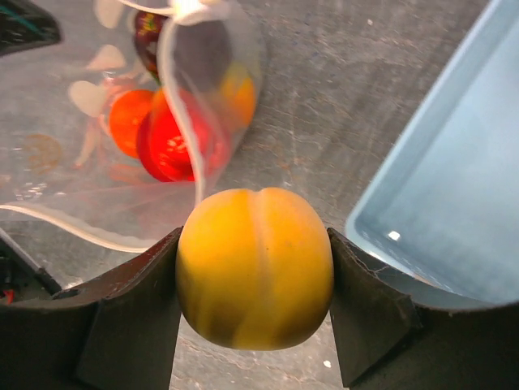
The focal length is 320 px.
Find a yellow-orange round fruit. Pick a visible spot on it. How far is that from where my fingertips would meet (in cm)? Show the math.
Where the fingertips would meet: pixel (255, 231), depth ~ 14.9 cm
Yellow-orange round fruit: pixel (255, 266), depth ~ 10.5 cm
Ahead = object depth - fingertip depth = 10.5 - 14.9 = -4.4 cm
Right of the fingertips ~ 0.0 cm
Down from the fingertips ~ 0.6 cm
Distance = sqrt(ahead**2 + right**2 + down**2) = sqrt((-4.4)**2 + 0.0**2 + 0.6**2) = 4.4 cm
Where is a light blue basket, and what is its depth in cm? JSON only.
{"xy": [436, 213], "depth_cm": 31.2}
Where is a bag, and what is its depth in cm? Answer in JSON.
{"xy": [126, 117], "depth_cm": 34.2}
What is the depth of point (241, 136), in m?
0.364
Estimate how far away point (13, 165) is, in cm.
44.7
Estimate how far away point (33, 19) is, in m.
0.164
